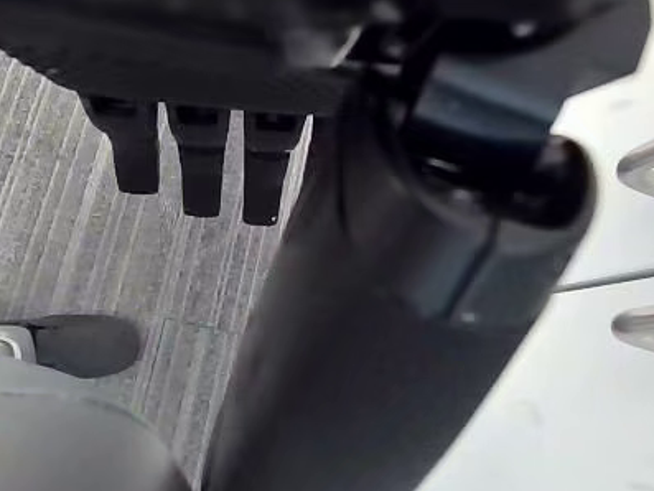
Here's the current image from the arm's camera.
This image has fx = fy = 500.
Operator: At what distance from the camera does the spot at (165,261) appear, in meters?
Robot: 0.624m.
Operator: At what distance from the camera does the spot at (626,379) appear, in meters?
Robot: 0.194m.
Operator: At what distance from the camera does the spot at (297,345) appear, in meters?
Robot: 0.062m.
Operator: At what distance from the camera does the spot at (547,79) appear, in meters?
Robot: 0.052m.
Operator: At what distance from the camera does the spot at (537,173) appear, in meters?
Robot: 0.056m.
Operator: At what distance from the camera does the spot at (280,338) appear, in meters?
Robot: 0.064m.
